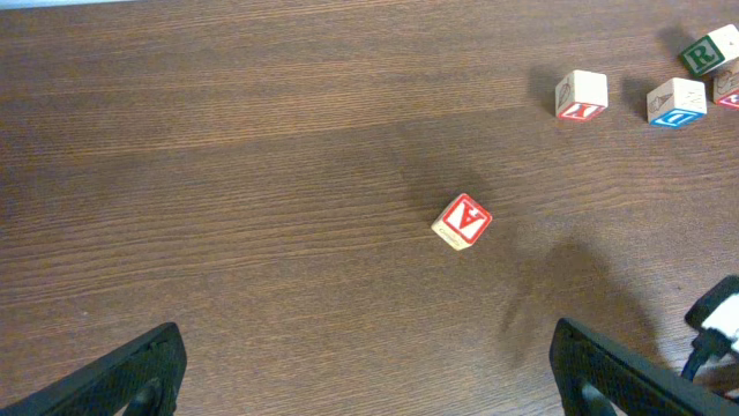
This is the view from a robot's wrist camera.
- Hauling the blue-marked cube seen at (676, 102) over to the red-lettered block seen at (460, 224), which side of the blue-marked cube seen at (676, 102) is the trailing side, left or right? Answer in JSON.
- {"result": "right"}
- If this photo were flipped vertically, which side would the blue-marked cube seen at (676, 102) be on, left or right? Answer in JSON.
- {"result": "right"}
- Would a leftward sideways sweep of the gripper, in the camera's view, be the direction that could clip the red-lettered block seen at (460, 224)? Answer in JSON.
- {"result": "no"}
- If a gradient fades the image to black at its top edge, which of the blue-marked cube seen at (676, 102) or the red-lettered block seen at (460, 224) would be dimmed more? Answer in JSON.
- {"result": "the blue-marked cube"}
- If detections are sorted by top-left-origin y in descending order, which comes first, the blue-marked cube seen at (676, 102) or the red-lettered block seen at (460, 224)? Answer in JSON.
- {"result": "the red-lettered block"}
